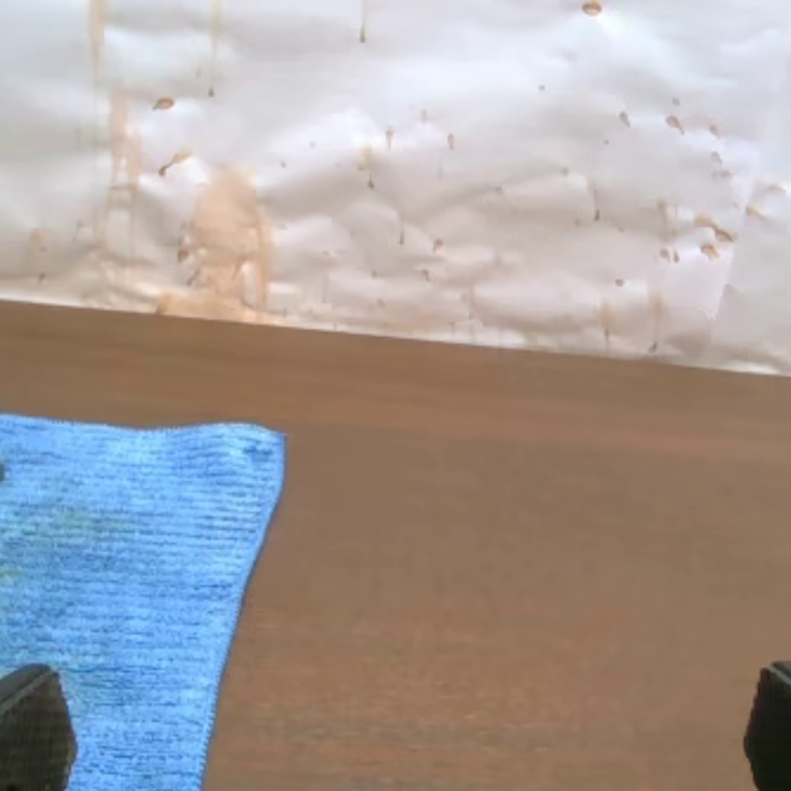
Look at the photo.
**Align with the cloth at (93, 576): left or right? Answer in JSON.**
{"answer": "left"}

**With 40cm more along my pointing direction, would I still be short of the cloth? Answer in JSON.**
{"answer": false}

